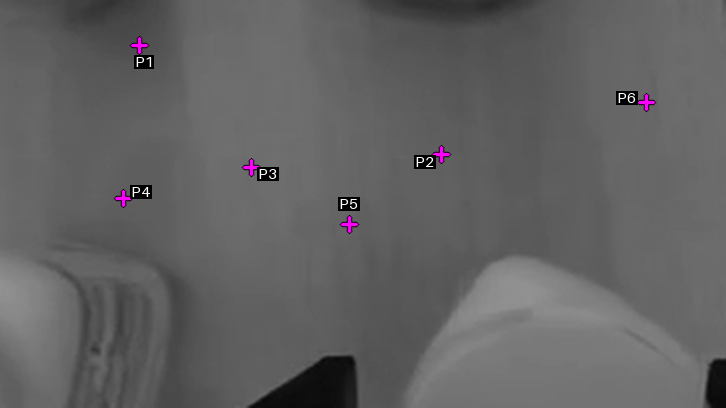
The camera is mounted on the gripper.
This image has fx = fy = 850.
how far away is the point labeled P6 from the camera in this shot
17.7 centimeters.
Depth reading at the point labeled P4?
It's roughly 18.3 centimeters from the lens.
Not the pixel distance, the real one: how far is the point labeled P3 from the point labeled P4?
2.7 centimeters
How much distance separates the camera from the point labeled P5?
Depth: 18.0 centimeters.
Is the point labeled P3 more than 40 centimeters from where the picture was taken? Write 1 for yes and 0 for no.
0
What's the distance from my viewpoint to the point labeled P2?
17.9 centimeters, roughly.
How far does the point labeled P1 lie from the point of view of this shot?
18.6 centimeters, roughly.
